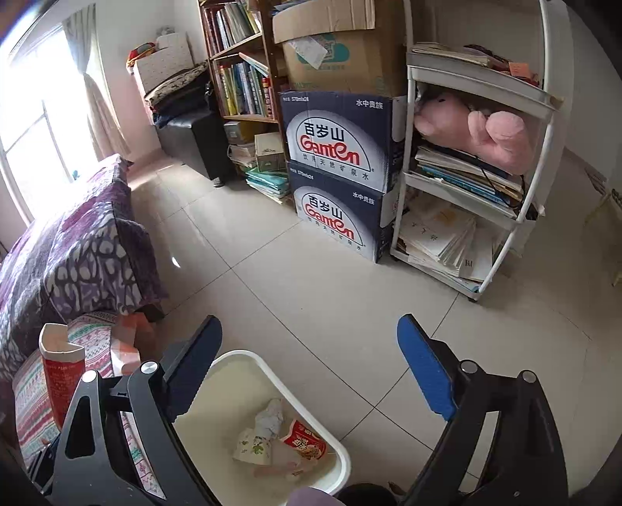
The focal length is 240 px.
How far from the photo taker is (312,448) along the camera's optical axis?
13.34 inches

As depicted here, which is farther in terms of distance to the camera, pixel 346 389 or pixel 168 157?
pixel 168 157

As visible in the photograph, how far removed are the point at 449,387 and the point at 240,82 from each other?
1.060 meters

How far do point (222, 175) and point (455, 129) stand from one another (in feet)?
3.520

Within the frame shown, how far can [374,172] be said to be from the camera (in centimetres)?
52.6

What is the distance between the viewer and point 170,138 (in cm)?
133.5

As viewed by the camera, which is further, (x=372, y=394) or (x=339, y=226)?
(x=339, y=226)

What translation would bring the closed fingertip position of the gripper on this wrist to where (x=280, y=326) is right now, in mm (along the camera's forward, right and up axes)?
(465, -81, -148)

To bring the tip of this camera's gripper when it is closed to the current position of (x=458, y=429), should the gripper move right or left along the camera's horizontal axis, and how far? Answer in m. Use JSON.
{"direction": "right", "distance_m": 0.039}

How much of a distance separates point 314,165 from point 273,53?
37.7 centimetres

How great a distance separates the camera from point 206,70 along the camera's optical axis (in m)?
1.215

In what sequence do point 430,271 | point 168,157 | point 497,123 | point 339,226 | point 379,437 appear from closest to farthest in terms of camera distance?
1. point 497,123
2. point 379,437
3. point 430,271
4. point 339,226
5. point 168,157

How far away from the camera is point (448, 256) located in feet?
1.812

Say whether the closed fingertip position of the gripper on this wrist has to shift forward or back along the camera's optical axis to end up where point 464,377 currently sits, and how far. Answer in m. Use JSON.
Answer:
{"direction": "back", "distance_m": 0.068}

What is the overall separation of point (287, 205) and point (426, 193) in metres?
0.540

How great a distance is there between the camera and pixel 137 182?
154.6 cm

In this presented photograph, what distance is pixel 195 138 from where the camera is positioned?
92.3 centimetres

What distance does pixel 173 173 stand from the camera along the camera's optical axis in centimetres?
147.7

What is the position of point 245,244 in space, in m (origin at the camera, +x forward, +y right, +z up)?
(0.827, -0.232, 0.034)

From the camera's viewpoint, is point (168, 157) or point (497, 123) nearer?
point (497, 123)

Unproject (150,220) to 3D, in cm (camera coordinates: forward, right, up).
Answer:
(106.1, -85.8, 17.8)

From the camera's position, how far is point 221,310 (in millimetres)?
644

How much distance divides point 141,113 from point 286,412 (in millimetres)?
2555

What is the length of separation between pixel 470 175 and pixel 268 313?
1.947 ft

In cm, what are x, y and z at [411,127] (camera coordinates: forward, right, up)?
(41.9, 20.9, 26.4)

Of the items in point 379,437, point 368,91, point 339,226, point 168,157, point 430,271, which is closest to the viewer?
point 379,437

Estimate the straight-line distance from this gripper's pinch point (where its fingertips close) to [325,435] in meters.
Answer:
0.175
